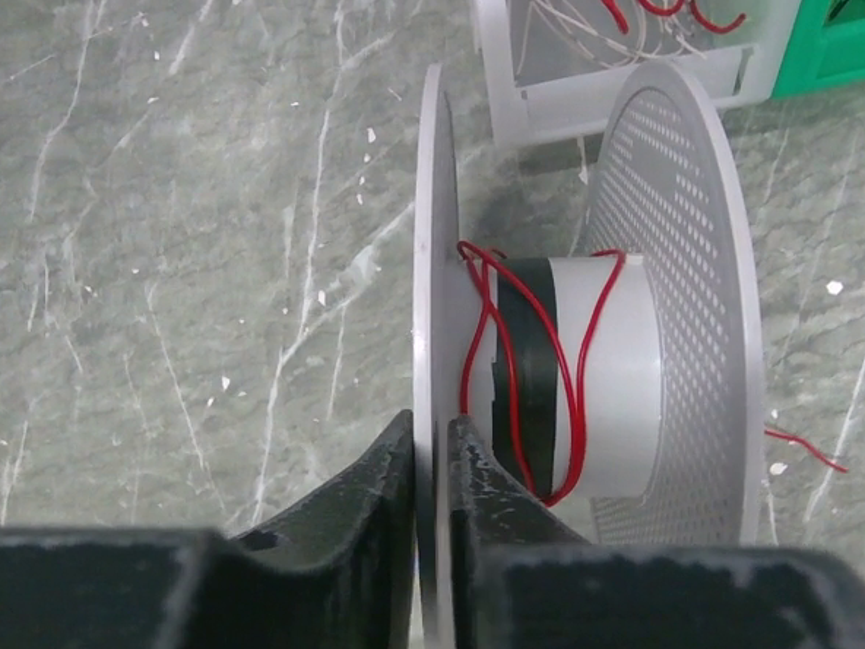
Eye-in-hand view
Question: Which way should a virtual pan shift the view, right or left, so that the white round perforated spool seen at 667,214 drifts toward the centre?
A: left
B: right
Answer: B

Question: Which way should the camera pan to push the white round perforated spool seen at 667,214 further from the centre of the view, right or left?
A: left
B: right
Answer: A

